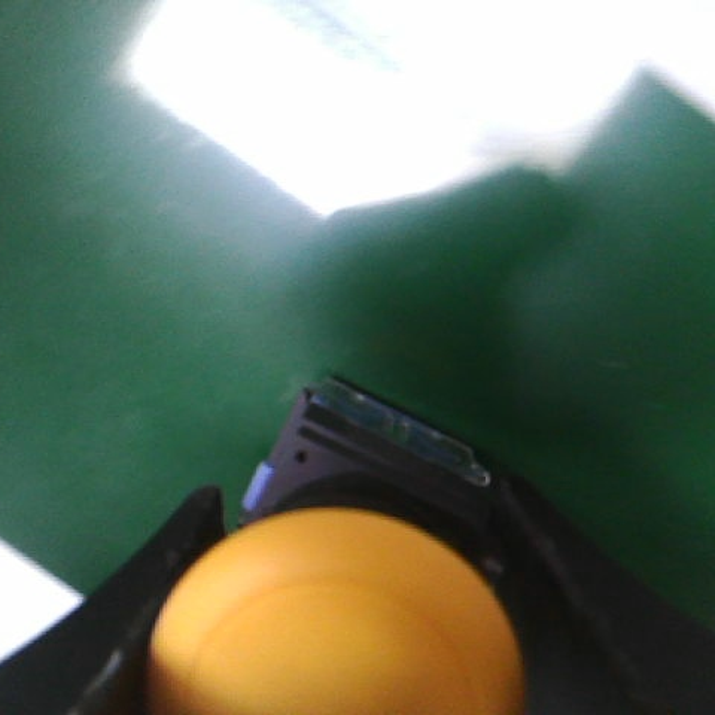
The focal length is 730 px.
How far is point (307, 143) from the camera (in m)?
0.138
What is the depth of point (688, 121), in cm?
13.0
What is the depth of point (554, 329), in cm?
13.7
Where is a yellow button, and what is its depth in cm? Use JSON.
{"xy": [322, 611], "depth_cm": 6.6}
